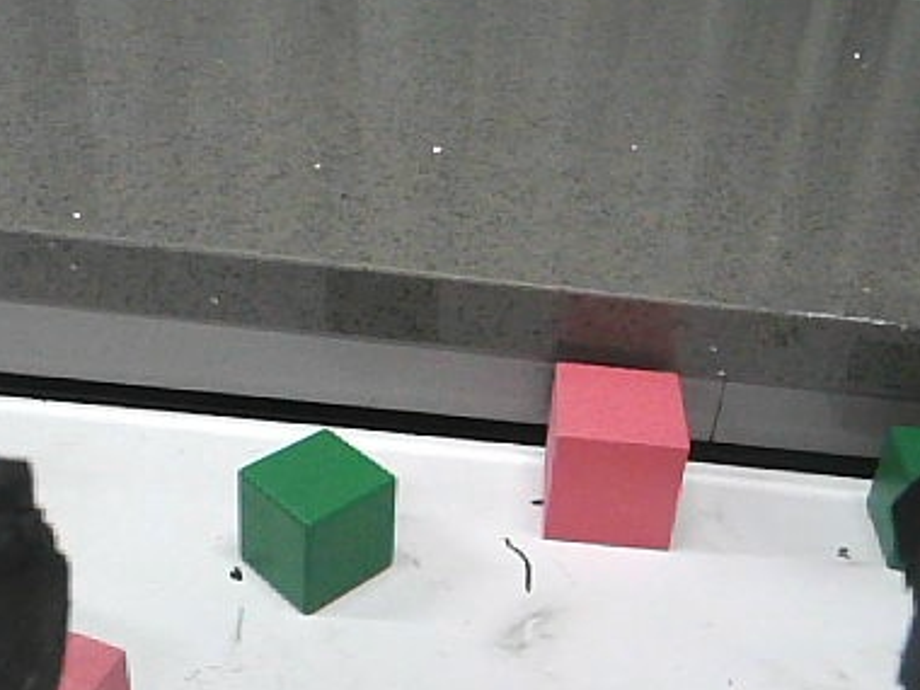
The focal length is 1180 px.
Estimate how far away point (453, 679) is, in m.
0.470
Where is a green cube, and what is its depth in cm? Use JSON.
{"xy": [315, 504], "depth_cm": 47.8}
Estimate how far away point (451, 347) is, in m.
0.585
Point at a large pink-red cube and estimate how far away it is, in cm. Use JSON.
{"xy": [618, 439], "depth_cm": 51.9}
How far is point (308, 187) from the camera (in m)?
0.630
